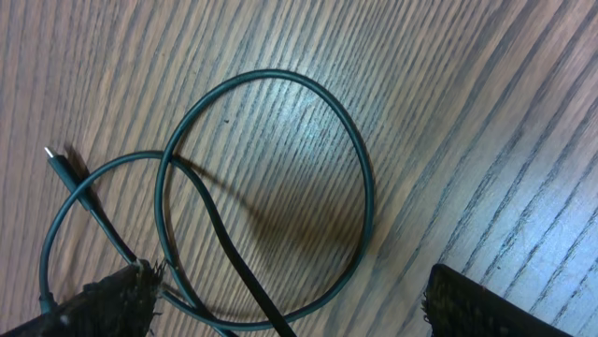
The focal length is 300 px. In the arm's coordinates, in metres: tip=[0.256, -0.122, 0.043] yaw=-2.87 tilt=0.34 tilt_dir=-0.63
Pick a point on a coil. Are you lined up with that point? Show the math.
Coil: at (360, 178)
Spot straight below the gripper: (320, 222)
Error right in the picture ≈ 0.018 m
Error up in the picture ≈ 0.023 m
Picture right, in the arm's axes = (cos(yaw), sin(yaw)) = (cos(-2.87), sin(-2.87)) = (-0.963, -0.268)
Picture up, in the arm's axes = (-sin(yaw), cos(yaw)) = (0.268, -0.963)
Move = error right × picture right + error up × picture up = 0.018 × (-0.963, -0.268) + 0.023 × (0.268, -0.963) = (-0.011, -0.027) m
New position = tip + move = (0.256, -0.122) + (-0.011, -0.027) = (0.245, -0.149) m
Length of the move = √((-0.011)² + (-0.027)²) = 0.029 m
Lined up (within 0.02 m)? 0.029 ≥ 0.02, so no
